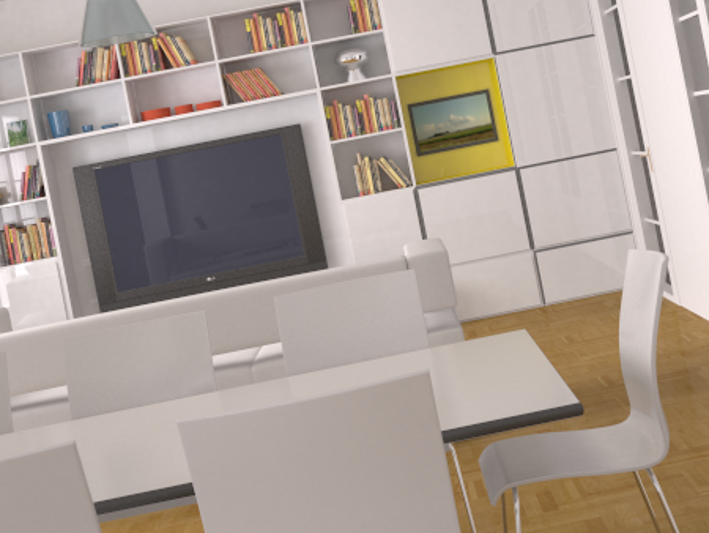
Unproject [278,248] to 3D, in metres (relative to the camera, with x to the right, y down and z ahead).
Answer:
(-0.55, -0.14, 10.20)

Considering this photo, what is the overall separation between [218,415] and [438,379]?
46.2 inches

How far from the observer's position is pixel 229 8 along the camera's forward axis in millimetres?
10224

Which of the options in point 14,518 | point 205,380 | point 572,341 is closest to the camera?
point 14,518

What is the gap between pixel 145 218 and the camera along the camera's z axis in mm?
10197

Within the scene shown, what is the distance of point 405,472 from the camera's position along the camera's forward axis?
268 cm

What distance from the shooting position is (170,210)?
10188mm

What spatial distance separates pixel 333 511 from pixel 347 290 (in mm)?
2034

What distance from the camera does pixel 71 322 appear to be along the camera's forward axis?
6209 mm

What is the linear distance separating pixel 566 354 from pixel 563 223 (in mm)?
2213

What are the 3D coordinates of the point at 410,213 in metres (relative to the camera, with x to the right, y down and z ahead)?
(0.40, -0.38, 9.93)

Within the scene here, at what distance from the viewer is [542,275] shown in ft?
32.6

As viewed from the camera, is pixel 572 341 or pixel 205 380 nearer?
pixel 205 380

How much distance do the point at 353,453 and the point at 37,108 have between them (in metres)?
7.93

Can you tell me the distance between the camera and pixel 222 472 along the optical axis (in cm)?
266

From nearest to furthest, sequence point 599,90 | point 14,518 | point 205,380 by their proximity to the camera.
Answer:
1. point 14,518
2. point 205,380
3. point 599,90

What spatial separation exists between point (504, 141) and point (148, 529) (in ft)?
16.7

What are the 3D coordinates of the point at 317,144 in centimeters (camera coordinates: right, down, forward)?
(-27, -89, 1021)

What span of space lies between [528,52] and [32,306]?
3.92m

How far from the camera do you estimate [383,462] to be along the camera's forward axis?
2.66 metres

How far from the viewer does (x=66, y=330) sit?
20.3 ft

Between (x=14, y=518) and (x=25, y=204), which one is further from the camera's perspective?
(x=25, y=204)

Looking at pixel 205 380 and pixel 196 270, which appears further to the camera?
pixel 196 270
